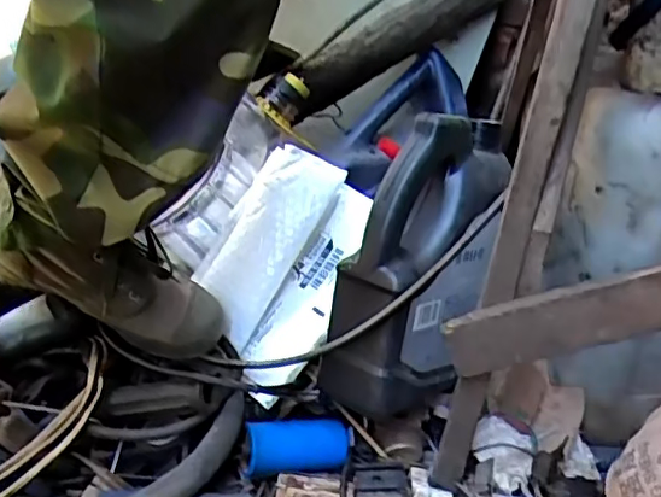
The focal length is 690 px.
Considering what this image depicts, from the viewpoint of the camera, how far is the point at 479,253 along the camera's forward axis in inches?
25.83

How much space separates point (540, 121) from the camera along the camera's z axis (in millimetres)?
486

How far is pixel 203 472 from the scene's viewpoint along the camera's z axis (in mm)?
576

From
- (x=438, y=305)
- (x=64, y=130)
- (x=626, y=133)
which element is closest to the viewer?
(x=64, y=130)

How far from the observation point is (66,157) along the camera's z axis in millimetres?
506

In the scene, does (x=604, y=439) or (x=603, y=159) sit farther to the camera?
(x=604, y=439)

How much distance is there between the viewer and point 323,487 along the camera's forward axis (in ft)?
2.064

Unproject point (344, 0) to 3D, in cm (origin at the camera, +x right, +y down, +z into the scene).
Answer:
(1.3, -23.7, 65.8)

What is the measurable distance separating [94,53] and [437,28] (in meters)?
0.354

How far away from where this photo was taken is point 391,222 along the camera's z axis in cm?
58.2

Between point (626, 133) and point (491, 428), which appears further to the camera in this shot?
point (491, 428)

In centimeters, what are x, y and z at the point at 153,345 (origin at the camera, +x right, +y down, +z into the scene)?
(-16.4, 9.0, 64.0)

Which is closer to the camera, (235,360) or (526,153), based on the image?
(526,153)

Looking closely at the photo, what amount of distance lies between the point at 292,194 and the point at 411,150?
0.142m

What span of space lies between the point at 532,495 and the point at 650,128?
1.127 feet

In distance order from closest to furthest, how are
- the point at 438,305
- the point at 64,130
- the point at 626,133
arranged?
the point at 64,130 < the point at 626,133 < the point at 438,305

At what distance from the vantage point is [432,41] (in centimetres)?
67.0

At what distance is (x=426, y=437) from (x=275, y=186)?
29.2cm

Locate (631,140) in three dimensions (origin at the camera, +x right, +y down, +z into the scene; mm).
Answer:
(241, -86, 551)

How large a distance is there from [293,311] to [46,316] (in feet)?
0.761

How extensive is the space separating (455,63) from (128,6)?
1.287 ft

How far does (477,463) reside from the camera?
654 millimetres

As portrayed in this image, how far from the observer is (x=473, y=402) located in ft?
1.973
